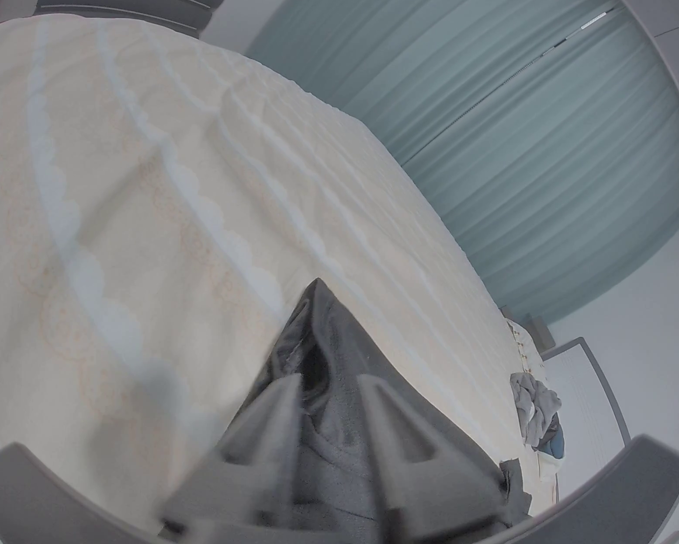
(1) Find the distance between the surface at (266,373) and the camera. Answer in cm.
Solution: It's 10.5 cm away.
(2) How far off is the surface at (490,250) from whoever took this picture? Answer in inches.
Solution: That's 52.9 in.
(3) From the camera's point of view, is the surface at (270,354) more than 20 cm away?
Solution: nope
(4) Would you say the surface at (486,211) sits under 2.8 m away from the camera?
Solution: yep
